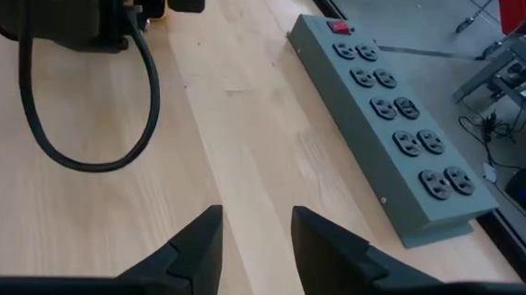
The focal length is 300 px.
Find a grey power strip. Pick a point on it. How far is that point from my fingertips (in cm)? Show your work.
Where the fingertips would meet: at (259, 214), depth ≈ 10.9 cm
Grey power strip: at (431, 193), depth ≈ 28.5 cm
Ahead = object depth − fingertip depth = 28.5 − 10.9 = 17.6 cm
Right of the fingertips ≈ 18.1 cm
Down from the fingertips ≈ 1.0 cm
Distance = √(ahead² + right² + down²) = √(17.6² + 18.1² + 1.0²) = 25.3 cm
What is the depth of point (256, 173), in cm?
29.0
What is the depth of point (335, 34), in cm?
40.8
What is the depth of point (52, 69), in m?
0.284
